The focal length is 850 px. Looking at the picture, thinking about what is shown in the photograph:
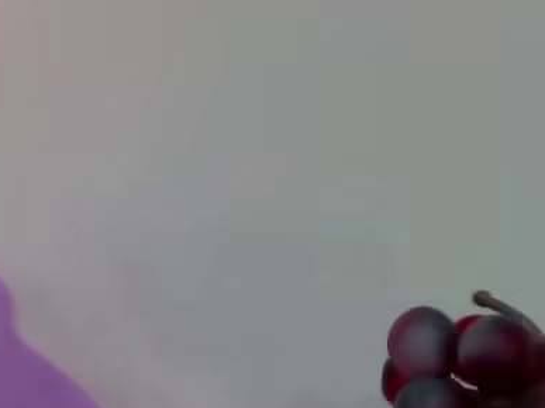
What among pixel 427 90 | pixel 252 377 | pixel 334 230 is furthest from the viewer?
pixel 427 90

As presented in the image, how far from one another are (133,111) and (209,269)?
107mm

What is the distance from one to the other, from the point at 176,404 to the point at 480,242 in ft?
0.436

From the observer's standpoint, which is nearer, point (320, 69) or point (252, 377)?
point (252, 377)

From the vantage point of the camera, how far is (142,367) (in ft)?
1.007

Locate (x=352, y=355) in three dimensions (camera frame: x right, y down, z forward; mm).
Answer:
(29, 54, 302)

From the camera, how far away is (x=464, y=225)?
0.340m

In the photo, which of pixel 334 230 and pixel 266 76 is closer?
pixel 334 230

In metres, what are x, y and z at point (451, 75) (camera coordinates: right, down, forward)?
(0.085, -0.062, 0.404)

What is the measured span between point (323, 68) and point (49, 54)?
0.140 m

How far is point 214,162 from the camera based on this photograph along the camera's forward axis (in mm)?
379

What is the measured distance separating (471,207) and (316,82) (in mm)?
107

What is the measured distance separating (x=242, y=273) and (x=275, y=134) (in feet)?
0.267

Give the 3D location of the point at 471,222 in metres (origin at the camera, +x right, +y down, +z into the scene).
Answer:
(0.080, 0.008, 0.341)

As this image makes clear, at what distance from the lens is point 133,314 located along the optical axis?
1.066 feet

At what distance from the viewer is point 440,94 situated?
39.5 cm

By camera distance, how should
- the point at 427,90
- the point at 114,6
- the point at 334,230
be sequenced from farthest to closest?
1. the point at 114,6
2. the point at 427,90
3. the point at 334,230

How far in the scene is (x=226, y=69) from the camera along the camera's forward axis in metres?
0.424

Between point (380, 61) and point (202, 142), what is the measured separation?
0.099 metres

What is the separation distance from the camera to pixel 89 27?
0.457 m

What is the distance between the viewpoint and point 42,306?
33.0 cm

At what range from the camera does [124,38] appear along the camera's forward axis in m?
0.449

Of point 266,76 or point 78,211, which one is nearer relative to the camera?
point 78,211
